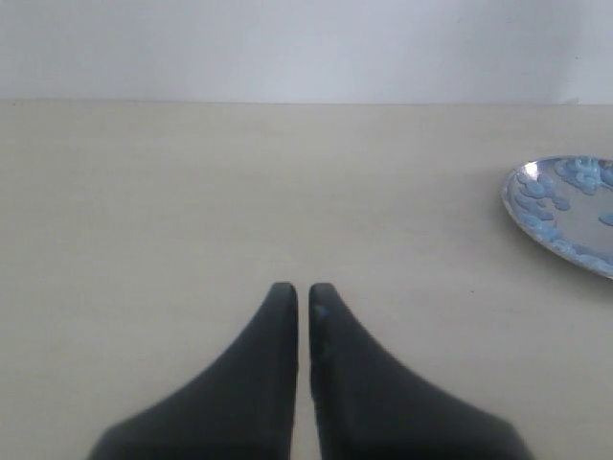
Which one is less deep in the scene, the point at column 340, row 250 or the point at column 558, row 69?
the point at column 340, row 250

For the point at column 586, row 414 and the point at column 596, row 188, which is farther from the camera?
the point at column 596, row 188

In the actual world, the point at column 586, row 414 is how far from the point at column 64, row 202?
44.8 centimeters

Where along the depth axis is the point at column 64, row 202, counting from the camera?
45.4 centimeters

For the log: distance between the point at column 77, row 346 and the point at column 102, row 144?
30.4 centimeters

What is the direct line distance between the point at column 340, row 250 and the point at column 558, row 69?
43.0 centimeters

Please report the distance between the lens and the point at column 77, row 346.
31.4 centimeters

